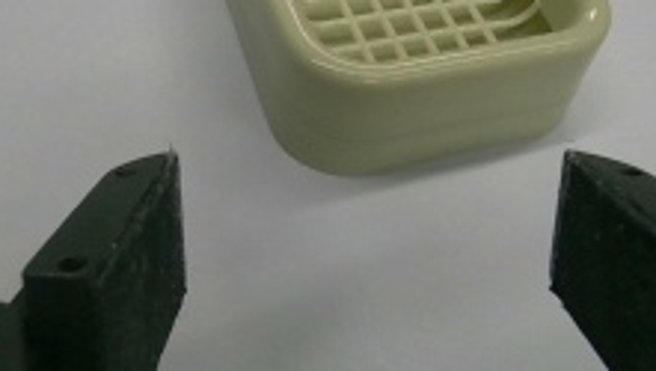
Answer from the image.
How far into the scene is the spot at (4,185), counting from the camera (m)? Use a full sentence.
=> The estimated depth of the spot at (4,185) from the camera is 0.151m.
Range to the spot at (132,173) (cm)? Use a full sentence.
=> In this image, the depth of the spot at (132,173) is roughly 9.3cm.
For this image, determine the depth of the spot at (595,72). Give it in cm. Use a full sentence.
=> From the viewpoint of this photo, the spot at (595,72) is 19.3cm away.
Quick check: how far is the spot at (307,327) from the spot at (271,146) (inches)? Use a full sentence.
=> Measured point to point, the spot at (307,327) and the spot at (271,146) are 1.9in apart.
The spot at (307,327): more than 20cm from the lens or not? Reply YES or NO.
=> NO.
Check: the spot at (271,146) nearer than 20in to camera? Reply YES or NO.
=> YES.
